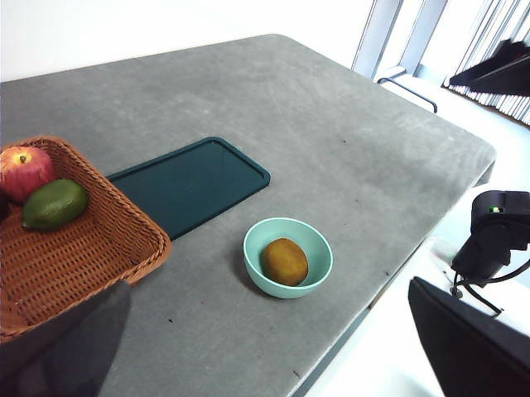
If a reach ended at the red apple @ (26,167) instead of the brownish-orange fruit @ (286,265), which way must the arm go to fix it, right or left?
Right.
To get the red apple @ (26,167) out of the picture by the shortest sideways route, do I slide it left or right?
Left.
Which vertical edge of the frame is not the closest one to the wicker basket @ (52,270), right or left?
Right.
